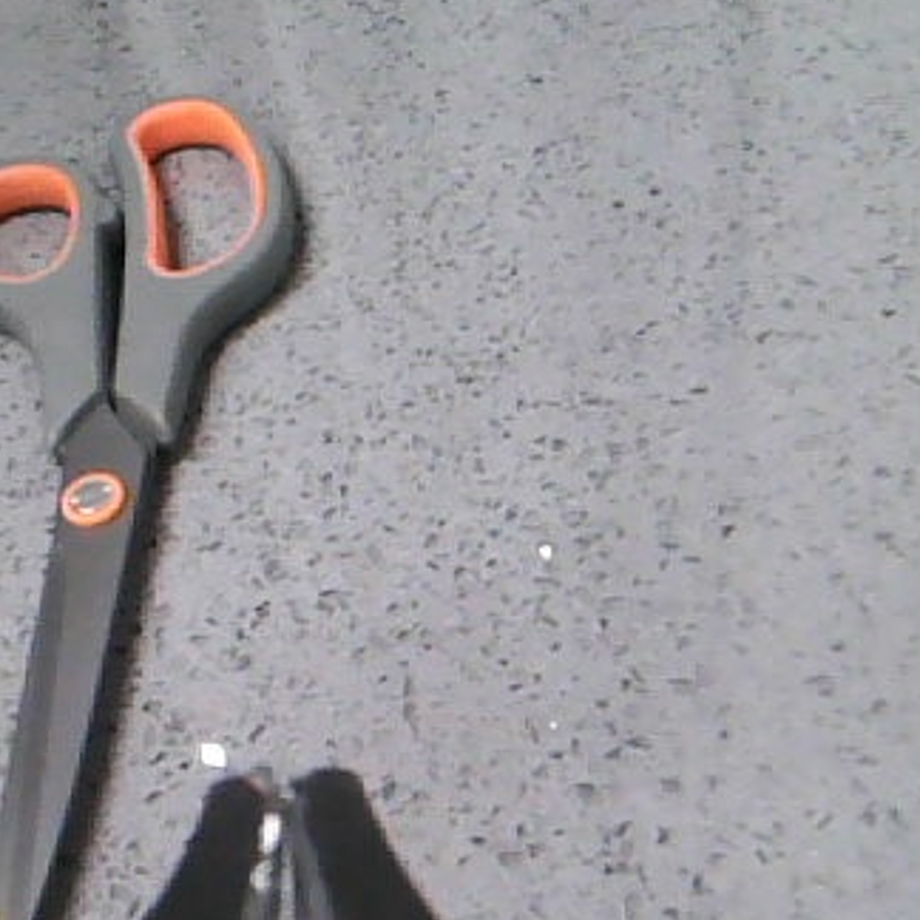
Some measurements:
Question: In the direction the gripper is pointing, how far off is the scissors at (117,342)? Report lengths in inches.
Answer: 6.3 in

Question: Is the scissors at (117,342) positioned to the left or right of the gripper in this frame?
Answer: left

